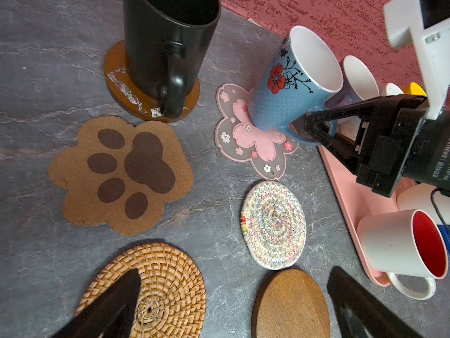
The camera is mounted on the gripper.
The gripper tips — how far from the pink flower-shaped coaster at pixel x=255, y=148? Use centimeters.
20.8

How do I get my jaws over to the light blue flowered mug at pixel x=282, y=103? Need all three directions. Use centimeters. Positive means right and up and forward.
(+5.8, +5.2, +16.7)

